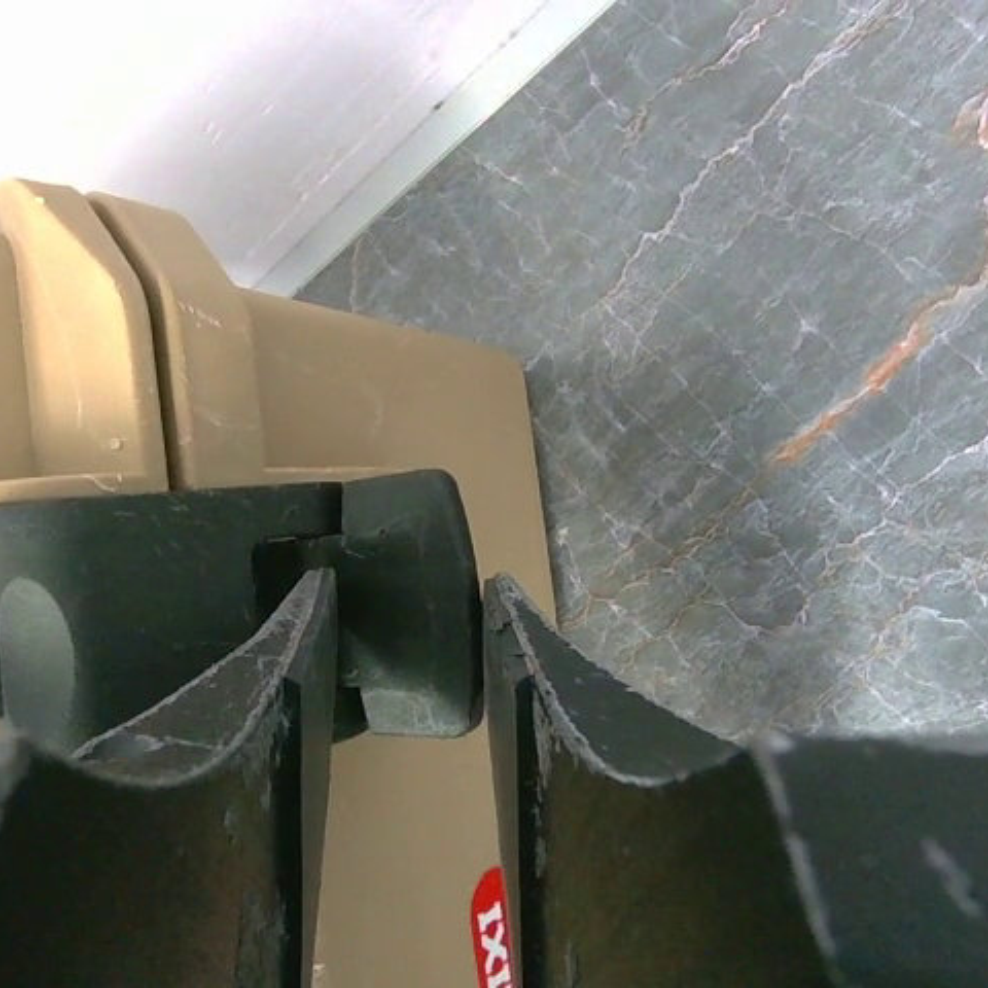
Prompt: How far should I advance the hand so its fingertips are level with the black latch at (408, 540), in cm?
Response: 1.1 cm

